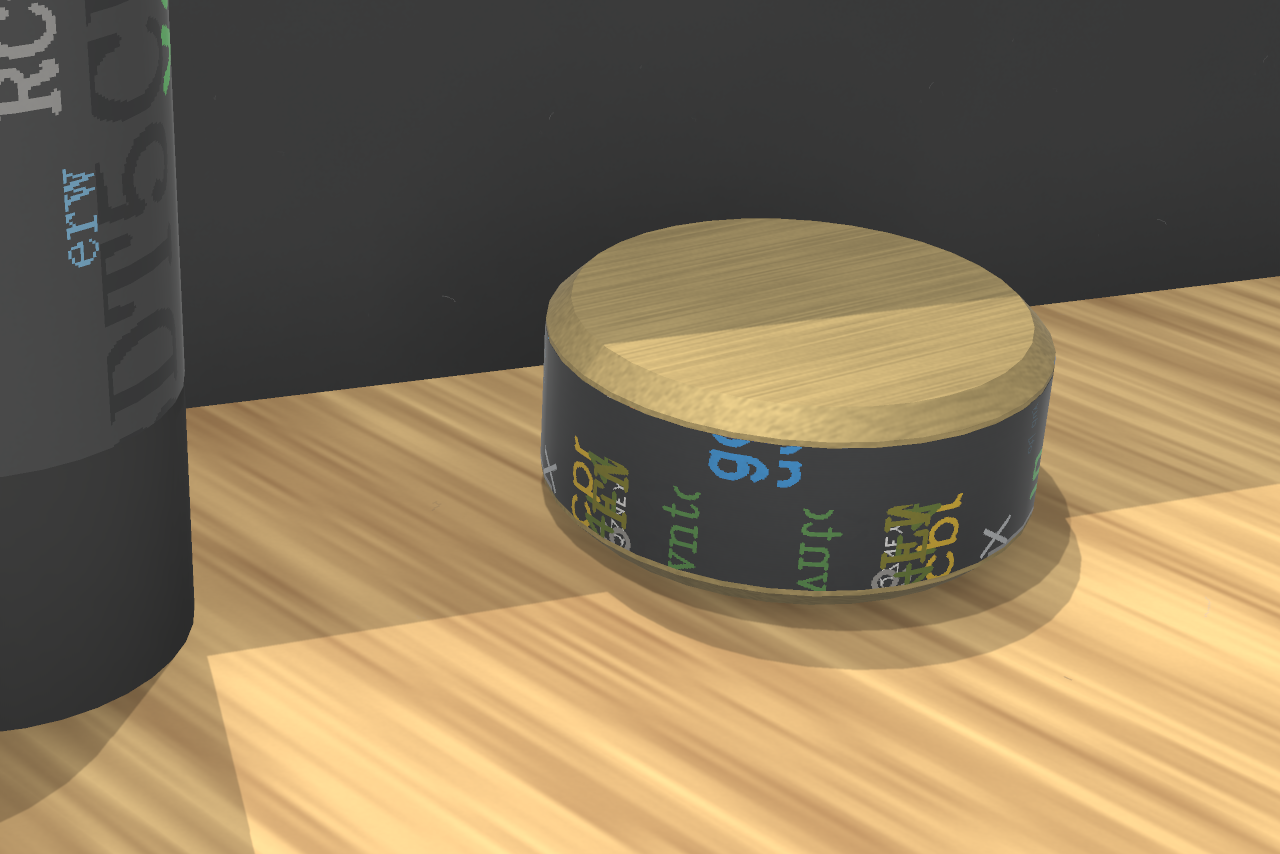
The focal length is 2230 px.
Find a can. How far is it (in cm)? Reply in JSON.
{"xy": [794, 409], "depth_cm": 33.6}
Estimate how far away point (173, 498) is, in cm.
32.0
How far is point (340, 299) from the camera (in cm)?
40.4
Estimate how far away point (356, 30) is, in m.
0.38
